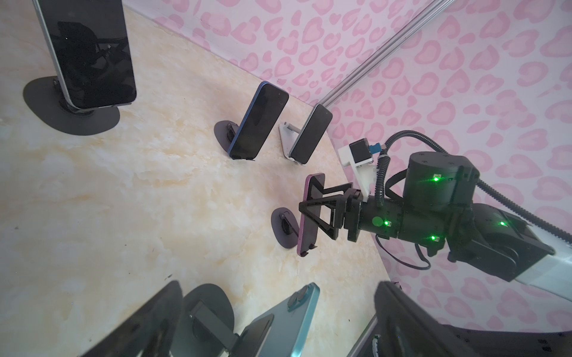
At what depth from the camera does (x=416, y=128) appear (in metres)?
0.696

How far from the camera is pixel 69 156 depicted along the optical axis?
23.2cm

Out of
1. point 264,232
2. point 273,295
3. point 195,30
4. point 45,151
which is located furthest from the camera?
point 195,30

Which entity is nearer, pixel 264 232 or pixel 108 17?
pixel 108 17

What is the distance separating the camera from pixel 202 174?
0.345 m

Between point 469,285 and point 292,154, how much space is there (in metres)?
0.656

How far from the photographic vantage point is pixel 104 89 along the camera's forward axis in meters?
0.228

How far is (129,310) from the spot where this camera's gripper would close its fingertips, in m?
0.213

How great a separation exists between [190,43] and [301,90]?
44.7 cm

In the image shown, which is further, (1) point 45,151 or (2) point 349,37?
(2) point 349,37

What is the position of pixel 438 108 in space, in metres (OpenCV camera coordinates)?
(0.526, -0.216, 0.657)

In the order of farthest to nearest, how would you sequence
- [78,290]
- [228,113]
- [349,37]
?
[349,37] → [228,113] → [78,290]

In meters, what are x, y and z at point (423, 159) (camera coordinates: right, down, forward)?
(0.195, -0.024, 0.268)

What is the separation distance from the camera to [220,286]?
0.939 feet

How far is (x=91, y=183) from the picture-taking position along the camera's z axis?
0.772ft

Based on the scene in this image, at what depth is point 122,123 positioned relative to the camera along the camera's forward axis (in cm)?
28.9

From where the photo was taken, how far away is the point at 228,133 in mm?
425

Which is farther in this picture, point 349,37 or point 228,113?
point 349,37

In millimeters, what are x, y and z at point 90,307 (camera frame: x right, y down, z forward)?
(-183, 118, 194)

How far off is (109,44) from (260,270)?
1.127 ft

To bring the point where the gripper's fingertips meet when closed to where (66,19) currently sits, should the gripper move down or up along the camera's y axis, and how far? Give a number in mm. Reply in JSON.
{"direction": "up", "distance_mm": 187}

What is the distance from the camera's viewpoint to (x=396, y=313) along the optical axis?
0.262ft

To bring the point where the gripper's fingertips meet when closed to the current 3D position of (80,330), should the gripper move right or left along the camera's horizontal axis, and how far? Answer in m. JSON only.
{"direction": "left", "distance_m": 0.182}

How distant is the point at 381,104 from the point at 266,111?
606mm

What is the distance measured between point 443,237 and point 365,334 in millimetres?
316

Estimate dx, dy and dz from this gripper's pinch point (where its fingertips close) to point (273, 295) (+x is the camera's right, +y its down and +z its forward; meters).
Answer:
(-0.008, 0.135, 0.243)

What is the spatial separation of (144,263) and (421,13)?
37.98 inches
